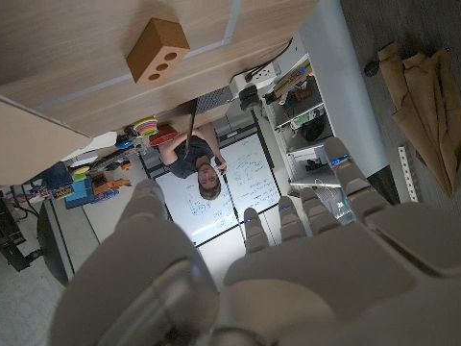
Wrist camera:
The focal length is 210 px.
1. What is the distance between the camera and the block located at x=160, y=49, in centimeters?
30.9 centimeters
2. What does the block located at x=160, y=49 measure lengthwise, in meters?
0.111 meters
